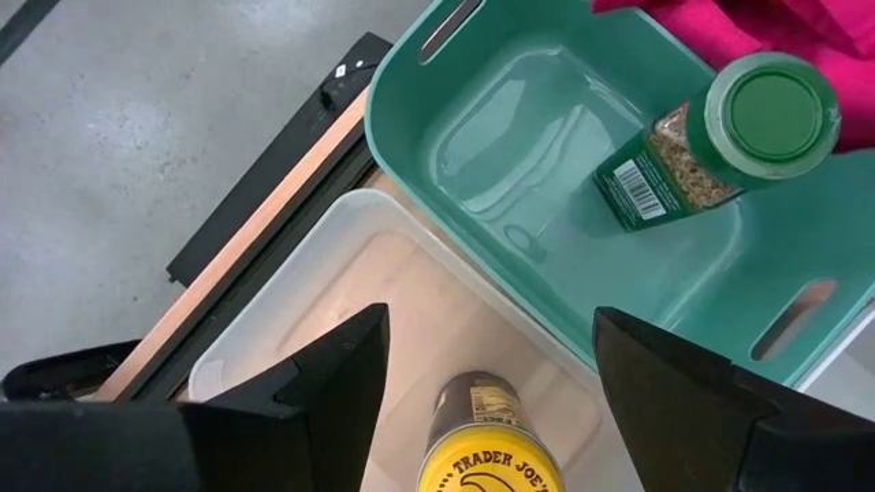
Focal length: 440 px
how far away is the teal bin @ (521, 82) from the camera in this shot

0.256 m.

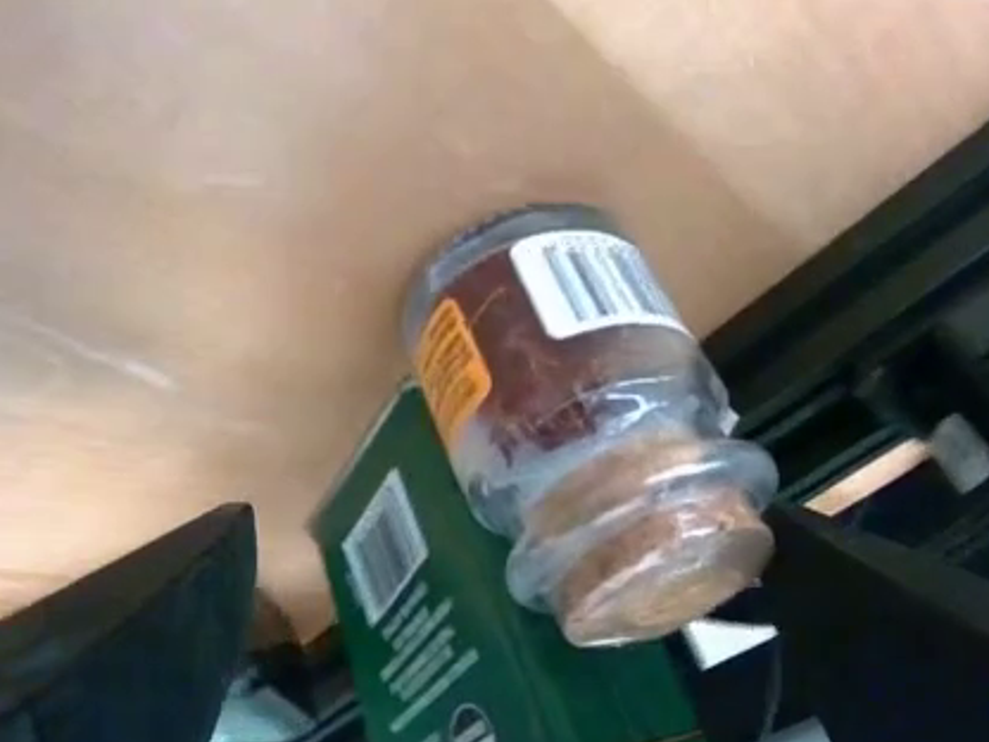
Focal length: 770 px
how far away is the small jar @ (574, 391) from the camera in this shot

0.103 m.

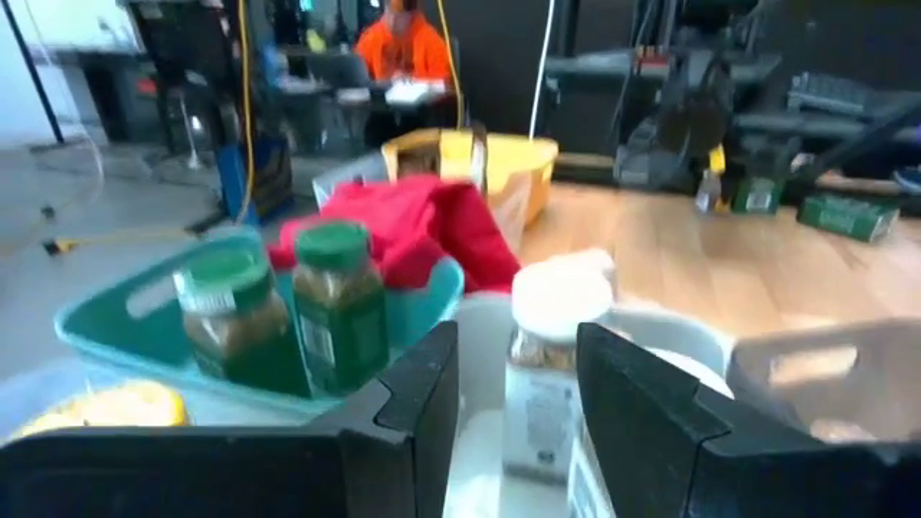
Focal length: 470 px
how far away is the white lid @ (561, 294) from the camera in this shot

0.208 m.

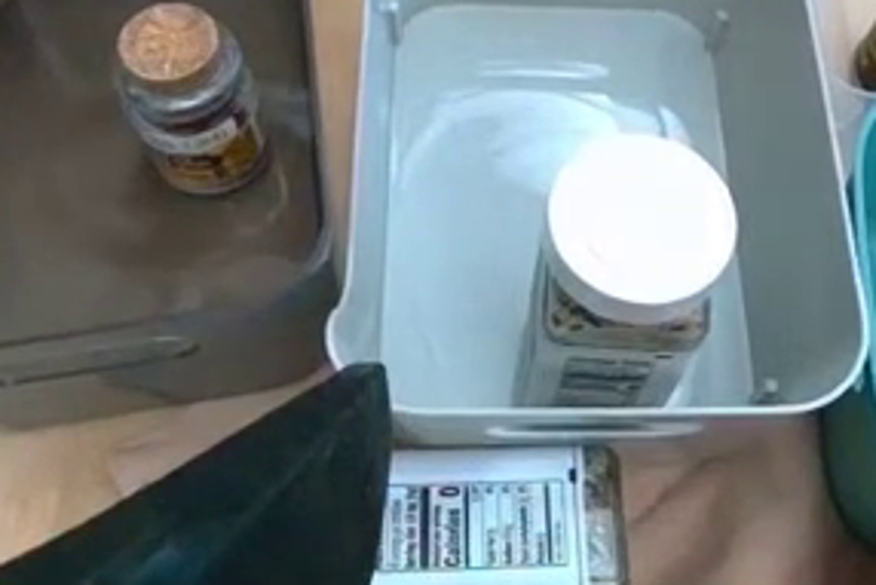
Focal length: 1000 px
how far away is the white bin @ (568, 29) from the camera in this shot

0.393 m.

